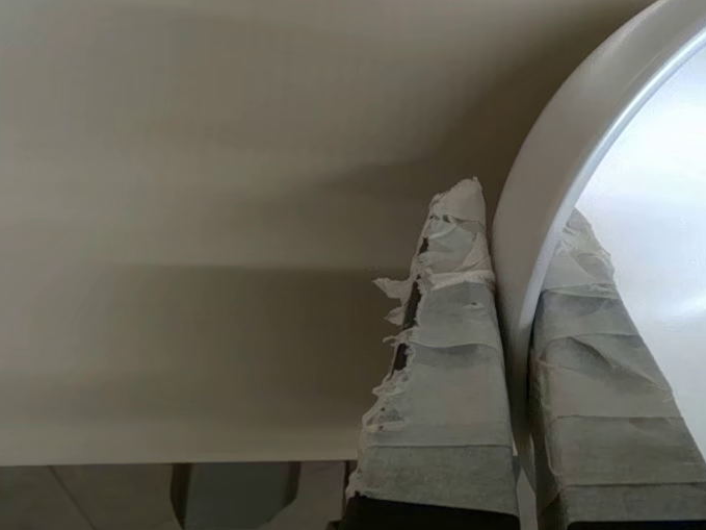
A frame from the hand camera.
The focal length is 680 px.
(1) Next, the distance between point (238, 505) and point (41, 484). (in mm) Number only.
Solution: 478
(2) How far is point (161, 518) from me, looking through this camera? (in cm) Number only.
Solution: 144.7
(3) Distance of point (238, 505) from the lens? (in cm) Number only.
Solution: 111.1
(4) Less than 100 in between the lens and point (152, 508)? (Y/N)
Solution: Y
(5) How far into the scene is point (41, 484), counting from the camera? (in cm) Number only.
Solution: 136.8
